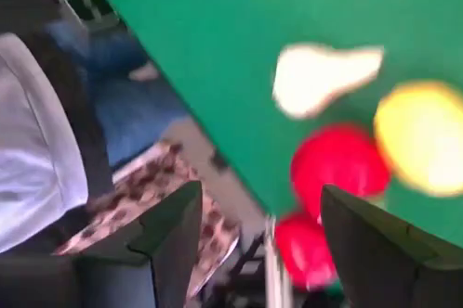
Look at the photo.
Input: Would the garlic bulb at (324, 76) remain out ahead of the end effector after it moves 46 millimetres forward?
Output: Yes
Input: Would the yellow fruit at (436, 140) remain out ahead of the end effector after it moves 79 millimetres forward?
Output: No
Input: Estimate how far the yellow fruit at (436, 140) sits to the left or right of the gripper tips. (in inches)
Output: right 3.9
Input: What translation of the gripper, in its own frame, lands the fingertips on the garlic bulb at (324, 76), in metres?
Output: right 0.047, up 0.027 and forward 0.105
